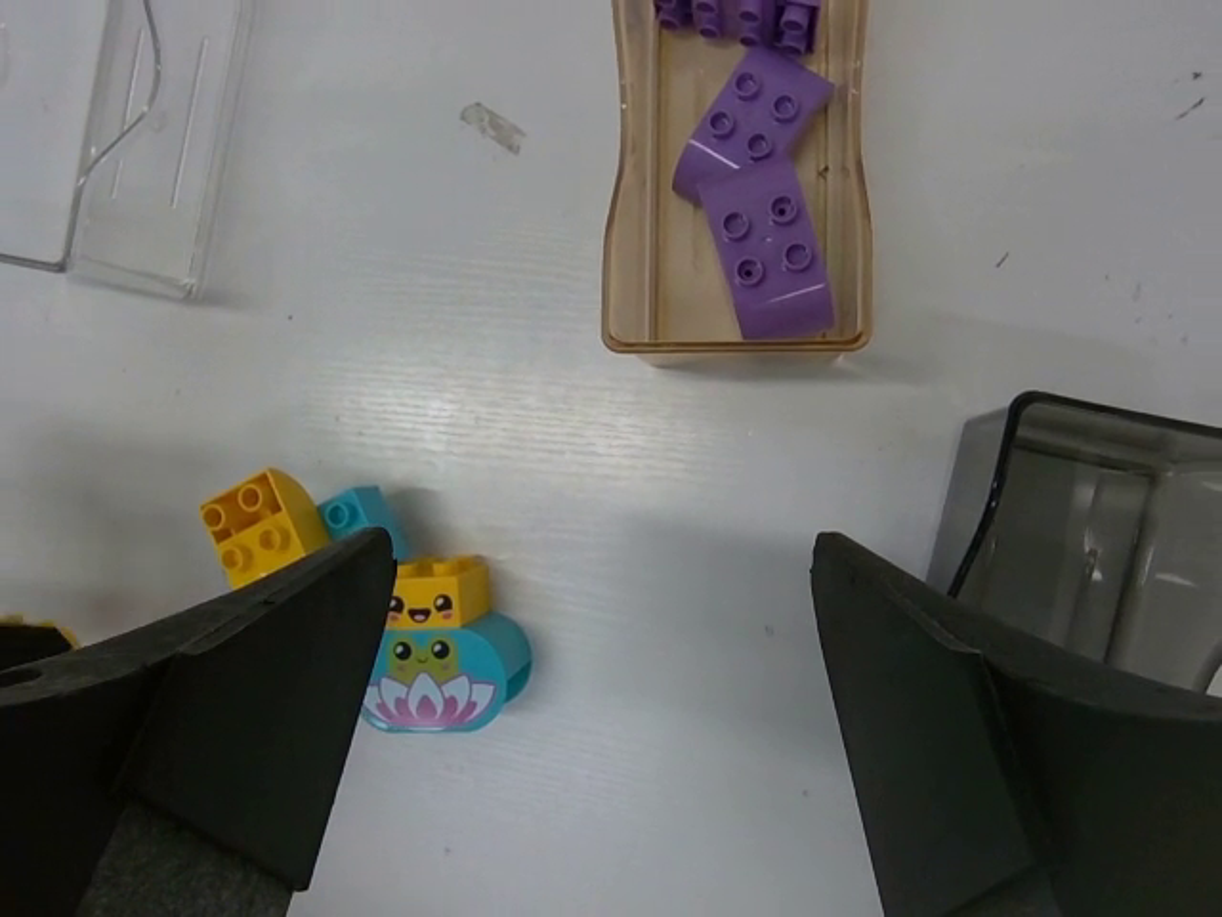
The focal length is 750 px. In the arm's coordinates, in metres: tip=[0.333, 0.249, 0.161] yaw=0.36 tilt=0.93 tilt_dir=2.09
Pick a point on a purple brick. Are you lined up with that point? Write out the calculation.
Purple brick: pixel (774, 268)
Going straight down, the gripper lands at: (693, 518)
Gap right in the picture ≈ 0.031 m
Gap up in the picture ≈ 0.083 m
Picture right, in the arm's axes = (cos(yaw), sin(yaw)) = (cos(0.36), sin(0.36)) = (0.936, 0.352)
Picture up, in the arm's axes = (-sin(yaw), cos(yaw)) = (-0.352, 0.936)
Move = gap right · picture right + gap up · picture up = 0.031 · (0.936, 0.352) + 0.083 · (-0.352, 0.936) = (0.000, 0.089) m
Goal = tip + move = (0.333, 0.249) + (0.000, 0.089) = (0.333, 0.338) m
Distance to move = √(0.000² + 0.089²) = 0.089 m
Lined up (within 0.02 m)? 0.089 ≥ 0.02, so no
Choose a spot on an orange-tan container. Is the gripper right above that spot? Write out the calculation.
Orange-tan container: pixel (669, 306)
Going straight down, the gripper lands at: (693, 518)
Gap right in the picture ≈ -0.010 m
Gap up in the picture ≈ 0.082 m
Picture right, in the arm's axes = (cos(yaw), sin(yaw)) = (cos(0.36), sin(0.36)) = (0.936, 0.352)
Picture up, in the arm's axes = (-sin(yaw), cos(yaw)) = (-0.352, 0.936)
Move = gap right · picture right + gap up · picture up = -0.010 · (0.936, 0.352) + 0.082 · (-0.352, 0.936) = (-0.038, 0.073) m
Goal = tip + move = (0.333, 0.249) + (-0.038, 0.073) = (0.295, 0.322) m
Distance to move = √((-0.038)² + 0.073²) = 0.082 m
Lined up (within 0.02 m)? 0.082 ≥ 0.02, so no
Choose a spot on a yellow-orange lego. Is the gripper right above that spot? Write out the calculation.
Yellow-orange lego: pixel (264, 524)
Going straight down, the gripper lands at: (693, 518)
Gap right in the picture ≈ -0.140 m
Gap up in the picture ≈ -0.002 m
Picture right, in the arm's axes = (cos(yaw), sin(yaw)) = (cos(0.36), sin(0.36)) = (0.936, 0.352)
Picture up, in the arm's axes = (-sin(yaw), cos(yaw)) = (-0.352, 0.936)
Move = gap right · picture right + gap up · picture up = -0.140 · (0.936, 0.352) + (-0.002) · (-0.352, 0.936) = (-0.130, -0.051) m
Goal = tip + move = (0.333, 0.249) + (-0.130, -0.051) = (0.203, 0.198) m
Distance to move = √((-0.130)² + (-0.051)²) = 0.140 m
Lined up (within 0.02 m)? 0.140 ≥ 0.02, so no
